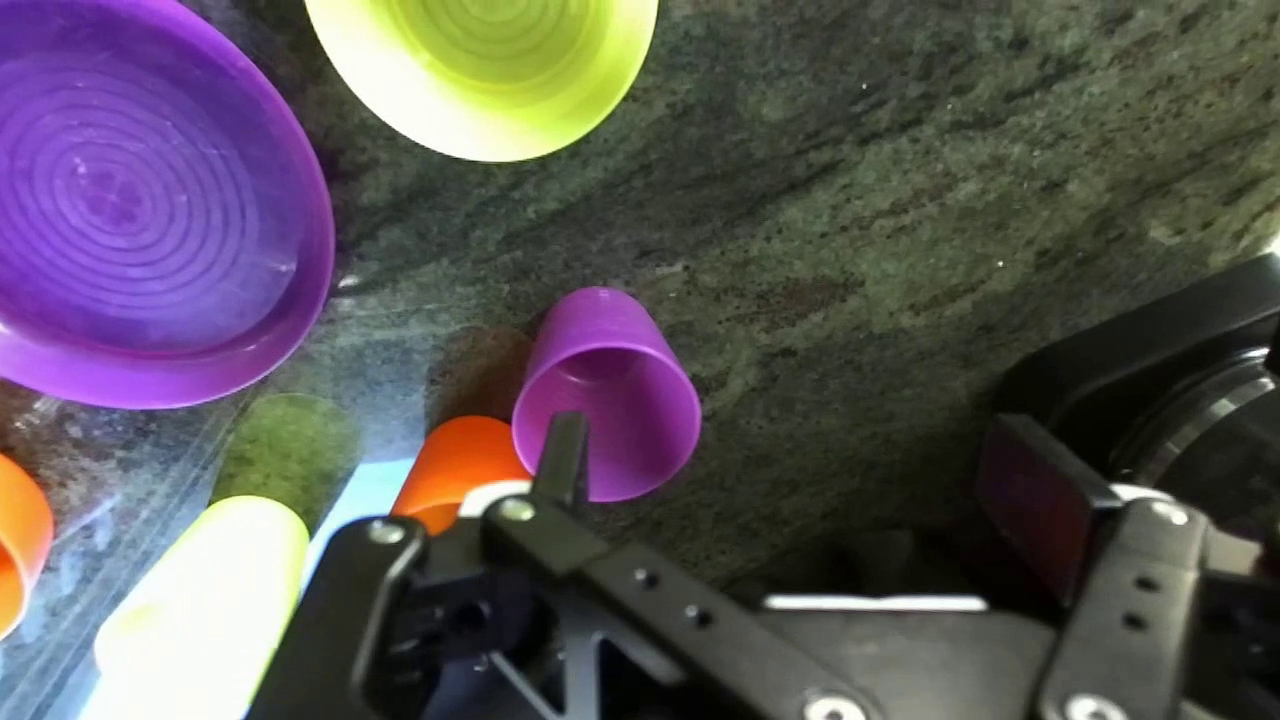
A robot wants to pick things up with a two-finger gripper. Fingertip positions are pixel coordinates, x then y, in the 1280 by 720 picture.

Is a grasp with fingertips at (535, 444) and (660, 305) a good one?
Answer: Yes

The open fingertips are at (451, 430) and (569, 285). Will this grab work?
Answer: No

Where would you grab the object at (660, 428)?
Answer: [[498, 401], [702, 369]]

